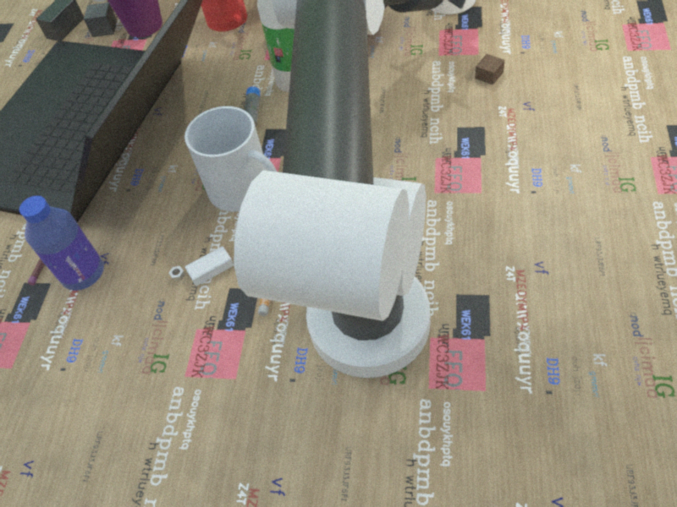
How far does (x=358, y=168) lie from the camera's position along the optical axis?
1.879 ft

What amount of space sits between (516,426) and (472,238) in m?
0.244

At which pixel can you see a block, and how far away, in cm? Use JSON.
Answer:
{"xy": [60, 19], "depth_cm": 117.6}

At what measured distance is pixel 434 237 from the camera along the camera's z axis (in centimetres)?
85.7

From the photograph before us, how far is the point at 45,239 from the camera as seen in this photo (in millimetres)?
793

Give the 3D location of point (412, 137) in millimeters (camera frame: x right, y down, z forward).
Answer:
(104, -164, 962)

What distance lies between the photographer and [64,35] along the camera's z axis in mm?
1195

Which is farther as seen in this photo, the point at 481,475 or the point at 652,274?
the point at 652,274

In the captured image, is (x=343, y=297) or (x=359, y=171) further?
(x=359, y=171)

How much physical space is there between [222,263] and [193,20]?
405 millimetres

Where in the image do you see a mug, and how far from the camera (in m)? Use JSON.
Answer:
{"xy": [230, 166], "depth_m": 0.850}

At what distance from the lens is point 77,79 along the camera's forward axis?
1106 millimetres

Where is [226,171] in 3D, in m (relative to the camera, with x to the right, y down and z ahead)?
(-0.140, -0.103, 0.855)

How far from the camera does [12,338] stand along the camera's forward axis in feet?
2.760

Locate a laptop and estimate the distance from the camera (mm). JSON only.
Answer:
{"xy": [72, 107], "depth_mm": 1064}

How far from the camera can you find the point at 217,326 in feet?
2.682

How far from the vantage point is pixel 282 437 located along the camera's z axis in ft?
2.388

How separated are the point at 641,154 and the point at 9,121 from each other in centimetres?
92.8

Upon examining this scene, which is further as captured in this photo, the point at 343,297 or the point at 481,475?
the point at 481,475

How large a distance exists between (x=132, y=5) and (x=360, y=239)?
810 millimetres
